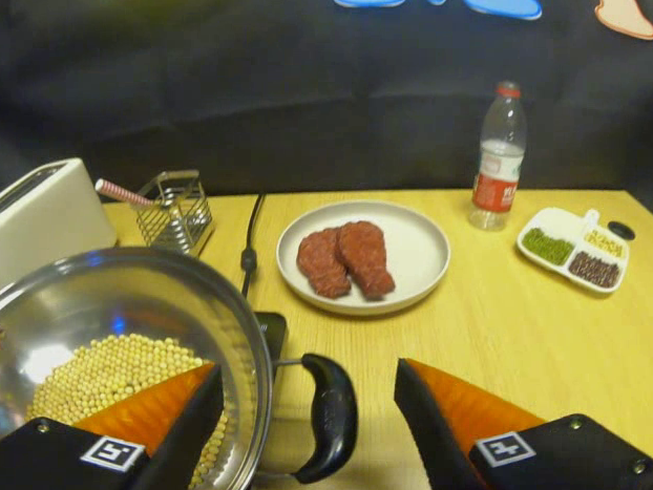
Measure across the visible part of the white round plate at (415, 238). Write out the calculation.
Real size ≈ 20.3 cm
Edges: (276, 258), (448, 258)
Apparent size = 448 - 276 = 172 px
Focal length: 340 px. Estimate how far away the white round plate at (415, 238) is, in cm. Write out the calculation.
Distance = focal length × real size / apparent size = 340 × 20.3 / 172 = 40.1 cm
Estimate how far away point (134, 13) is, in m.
0.391
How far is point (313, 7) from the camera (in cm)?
39.5
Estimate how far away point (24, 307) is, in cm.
22.1
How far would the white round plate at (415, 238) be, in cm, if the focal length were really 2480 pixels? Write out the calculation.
Distance = focal length × real size / apparent size = 2480 × 20.3 / 172 = 292.7 cm
